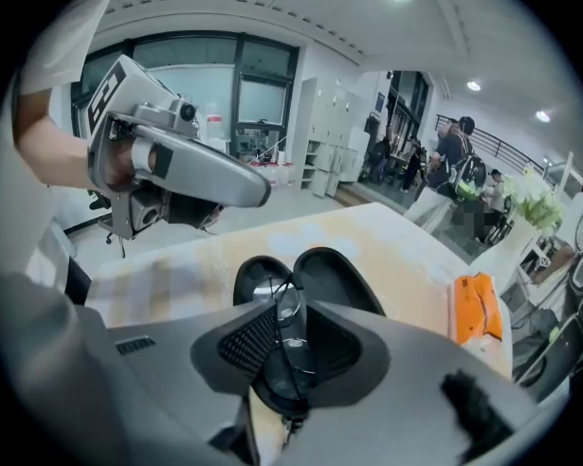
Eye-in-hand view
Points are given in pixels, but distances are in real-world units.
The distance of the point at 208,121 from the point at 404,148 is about 5.50 m.
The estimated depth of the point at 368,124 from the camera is 2.24 m.
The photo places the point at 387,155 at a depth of 2.61 m.
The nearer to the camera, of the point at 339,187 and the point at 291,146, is the point at 291,146.
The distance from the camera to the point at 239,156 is 2.21 m.
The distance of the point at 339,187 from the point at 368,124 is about 1.47 m.
